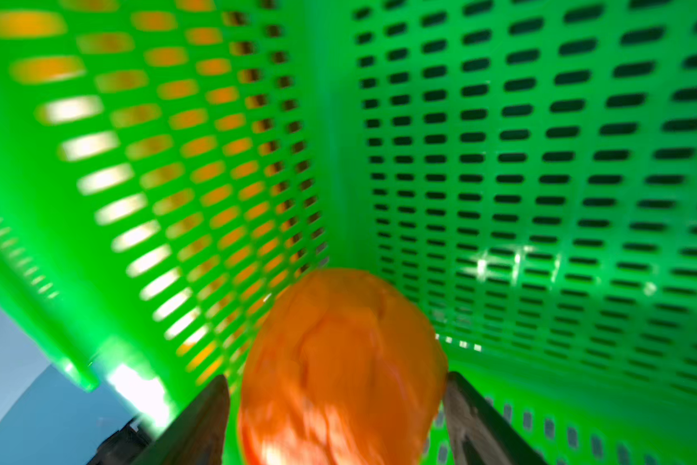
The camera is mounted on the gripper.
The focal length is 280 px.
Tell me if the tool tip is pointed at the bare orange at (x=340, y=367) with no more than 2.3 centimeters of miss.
yes
